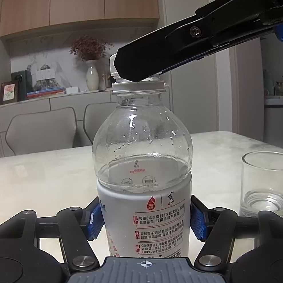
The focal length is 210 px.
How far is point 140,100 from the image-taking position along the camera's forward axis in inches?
4.21

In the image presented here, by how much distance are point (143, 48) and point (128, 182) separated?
0.063 meters

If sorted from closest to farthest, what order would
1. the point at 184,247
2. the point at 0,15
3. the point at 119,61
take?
the point at 119,61
the point at 184,247
the point at 0,15

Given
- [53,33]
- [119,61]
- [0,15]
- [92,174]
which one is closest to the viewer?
[119,61]

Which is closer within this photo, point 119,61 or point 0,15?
point 119,61

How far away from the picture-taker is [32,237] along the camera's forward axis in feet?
0.235

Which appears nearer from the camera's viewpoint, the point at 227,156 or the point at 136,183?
the point at 136,183

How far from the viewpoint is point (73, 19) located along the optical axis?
1.314 meters

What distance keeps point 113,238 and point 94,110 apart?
1.182 m

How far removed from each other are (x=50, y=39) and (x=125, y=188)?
1810 mm

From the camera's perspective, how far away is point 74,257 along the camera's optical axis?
0.065 m

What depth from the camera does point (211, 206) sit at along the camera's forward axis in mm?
286

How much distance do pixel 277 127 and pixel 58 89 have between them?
71.06 inches

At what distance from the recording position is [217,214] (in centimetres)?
9.8

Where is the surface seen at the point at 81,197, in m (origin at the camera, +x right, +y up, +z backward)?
(-0.102, -0.094, -0.348)

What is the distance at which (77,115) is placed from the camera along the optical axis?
1.352 m

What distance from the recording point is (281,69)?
1963mm

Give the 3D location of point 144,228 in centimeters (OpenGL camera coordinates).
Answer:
(0.1, -4.4, -10.4)

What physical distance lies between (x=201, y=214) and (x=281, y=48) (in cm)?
263.4

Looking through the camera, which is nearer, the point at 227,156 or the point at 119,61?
the point at 119,61

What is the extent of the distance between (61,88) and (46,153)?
947 millimetres

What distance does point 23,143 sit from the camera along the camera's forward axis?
1.107 metres

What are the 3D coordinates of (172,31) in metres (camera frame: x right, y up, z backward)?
(0.013, 0.048, -0.084)
